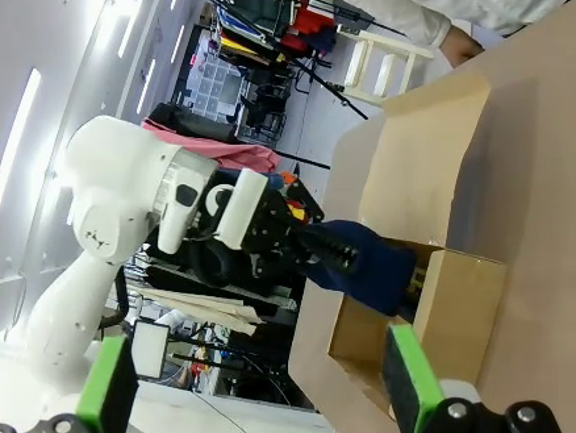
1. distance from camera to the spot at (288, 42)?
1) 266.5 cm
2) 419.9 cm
2
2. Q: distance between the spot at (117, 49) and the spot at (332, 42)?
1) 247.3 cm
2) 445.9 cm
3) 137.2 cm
1
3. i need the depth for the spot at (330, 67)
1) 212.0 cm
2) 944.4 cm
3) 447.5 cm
3
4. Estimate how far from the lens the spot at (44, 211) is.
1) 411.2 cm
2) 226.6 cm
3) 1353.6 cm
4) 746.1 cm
1
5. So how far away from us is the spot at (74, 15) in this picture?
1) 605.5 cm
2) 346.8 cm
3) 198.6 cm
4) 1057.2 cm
2
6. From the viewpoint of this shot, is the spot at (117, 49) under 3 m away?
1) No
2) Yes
1
